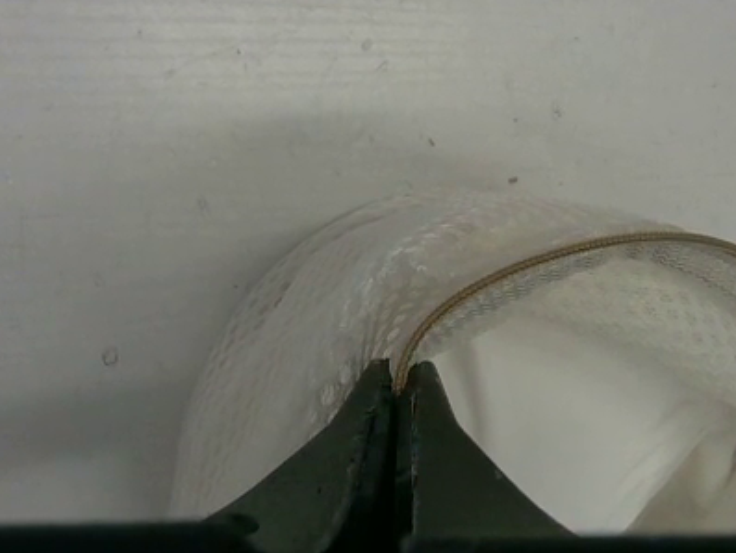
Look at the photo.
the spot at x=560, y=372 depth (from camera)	21.5 centimeters
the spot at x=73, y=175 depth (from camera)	19.2 centimeters
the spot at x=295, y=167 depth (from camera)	21.2 centimeters
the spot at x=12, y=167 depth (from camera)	18.7 centimeters
